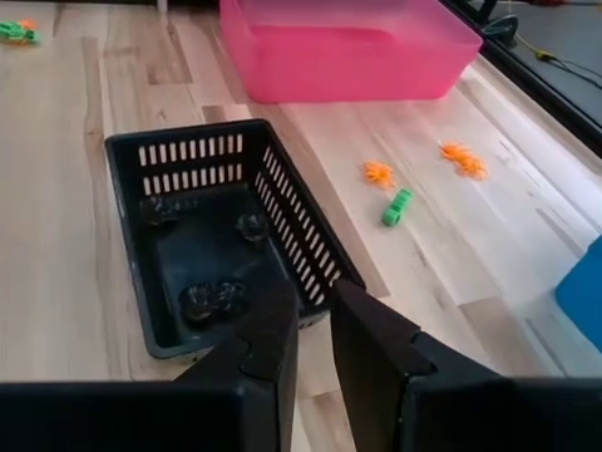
pixel (567, 318) camera distance	11.8 inches.
pixel (118, 68) depth (from camera)	15.6 inches.
pixel (232, 207) or pixel (138, 103) farther away	Pixel (138, 103).
pixel (507, 24) vs pixel (167, 163) farther	Pixel (507, 24).
camera-to-pixel (498, 20) distance	22.9 inches.
spatial distance pixel (118, 68) to pixel (232, 207)	8.5 inches.
